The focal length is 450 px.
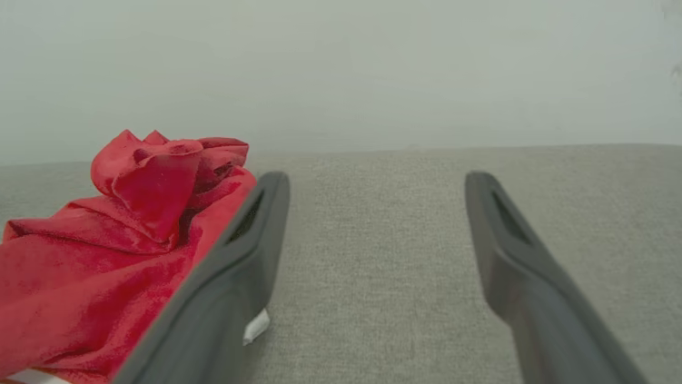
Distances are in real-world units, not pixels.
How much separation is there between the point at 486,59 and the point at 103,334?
1.586 ft

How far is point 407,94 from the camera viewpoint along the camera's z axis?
0.571 m

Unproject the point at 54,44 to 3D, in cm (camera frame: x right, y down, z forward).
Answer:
(-39.3, -20.4, 61.0)

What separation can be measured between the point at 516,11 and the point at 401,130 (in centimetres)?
20.6

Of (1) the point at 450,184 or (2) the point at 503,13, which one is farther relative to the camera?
(2) the point at 503,13

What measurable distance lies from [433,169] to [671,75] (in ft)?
1.193

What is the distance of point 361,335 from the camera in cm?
24.3

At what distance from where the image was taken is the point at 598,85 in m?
0.525

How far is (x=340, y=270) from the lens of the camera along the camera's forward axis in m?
0.286

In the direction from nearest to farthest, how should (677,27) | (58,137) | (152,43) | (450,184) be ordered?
(450,184), (677,27), (152,43), (58,137)

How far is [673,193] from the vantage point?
1.054 ft

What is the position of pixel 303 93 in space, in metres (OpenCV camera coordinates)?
(-0.050, -0.132, 0.591)

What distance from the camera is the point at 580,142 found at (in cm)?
56.8

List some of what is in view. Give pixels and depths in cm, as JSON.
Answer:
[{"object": "garment", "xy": [65, 273], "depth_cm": 27.1}]

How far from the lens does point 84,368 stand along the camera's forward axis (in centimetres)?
23.4

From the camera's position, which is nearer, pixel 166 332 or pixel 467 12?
pixel 166 332

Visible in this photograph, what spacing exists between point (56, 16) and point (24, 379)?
1.724 feet

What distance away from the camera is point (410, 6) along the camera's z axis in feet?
1.680
